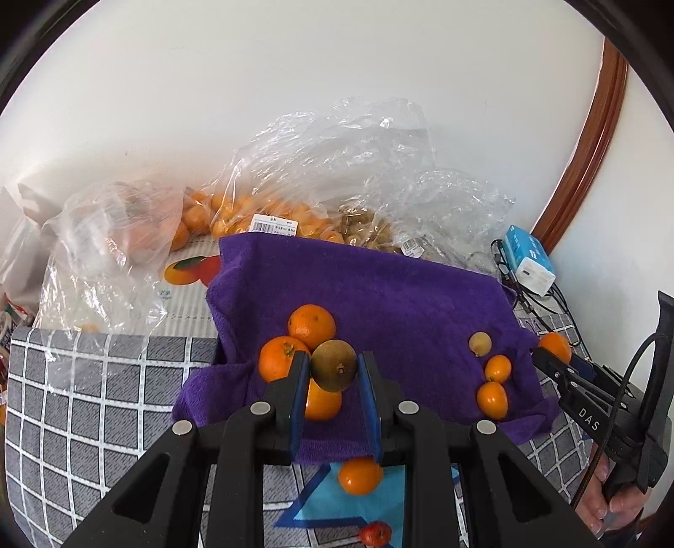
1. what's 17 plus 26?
it's 43
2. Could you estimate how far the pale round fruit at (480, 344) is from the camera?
about 24.9 centimetres
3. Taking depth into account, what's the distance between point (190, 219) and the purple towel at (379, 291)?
about 25.0 centimetres
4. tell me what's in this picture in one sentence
a black gripper holds a round brownish fruit over a purple towel with orange fruits on it, with clear plastic bags of fruit behind and another handheld gripper at the right.
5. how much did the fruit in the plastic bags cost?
can't tell from the photo
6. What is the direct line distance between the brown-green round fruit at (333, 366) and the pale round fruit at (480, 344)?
about 21.4 centimetres
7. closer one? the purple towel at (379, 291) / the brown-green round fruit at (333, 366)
the brown-green round fruit
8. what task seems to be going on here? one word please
sorting
